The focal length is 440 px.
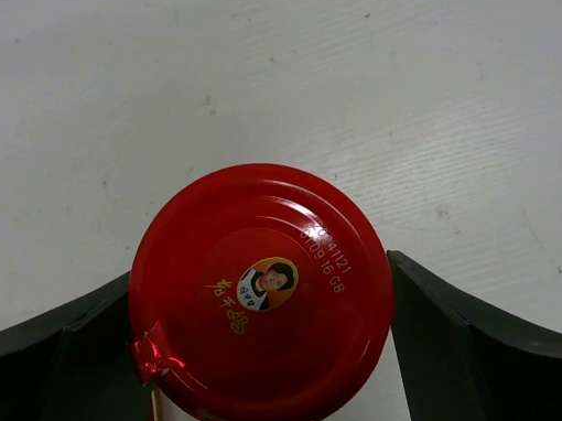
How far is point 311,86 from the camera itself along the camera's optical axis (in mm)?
251

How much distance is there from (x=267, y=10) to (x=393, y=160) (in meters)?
0.118

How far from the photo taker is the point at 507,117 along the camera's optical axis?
0.237 metres

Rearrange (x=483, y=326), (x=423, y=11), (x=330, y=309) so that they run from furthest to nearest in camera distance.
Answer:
(x=423, y=11) → (x=330, y=309) → (x=483, y=326)

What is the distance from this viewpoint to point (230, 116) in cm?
25.4

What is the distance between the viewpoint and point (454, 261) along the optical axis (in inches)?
9.11

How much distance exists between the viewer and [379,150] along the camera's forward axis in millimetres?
243

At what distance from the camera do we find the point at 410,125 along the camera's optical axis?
242 mm

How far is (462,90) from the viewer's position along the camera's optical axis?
0.241 m

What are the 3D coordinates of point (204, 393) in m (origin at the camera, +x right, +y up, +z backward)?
(-0.018, -0.044, -0.104)

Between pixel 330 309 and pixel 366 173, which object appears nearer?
pixel 330 309

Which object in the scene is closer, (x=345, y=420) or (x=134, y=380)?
(x=134, y=380)

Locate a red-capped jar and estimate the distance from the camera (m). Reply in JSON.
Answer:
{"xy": [260, 298], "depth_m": 0.105}

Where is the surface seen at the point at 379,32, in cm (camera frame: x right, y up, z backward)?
(5.8, 10.4, -25.0)

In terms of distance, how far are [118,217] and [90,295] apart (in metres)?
0.156

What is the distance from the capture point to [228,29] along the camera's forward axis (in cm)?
26.0

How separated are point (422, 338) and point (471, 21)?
0.700 ft

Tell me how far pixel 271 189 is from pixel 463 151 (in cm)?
16.7
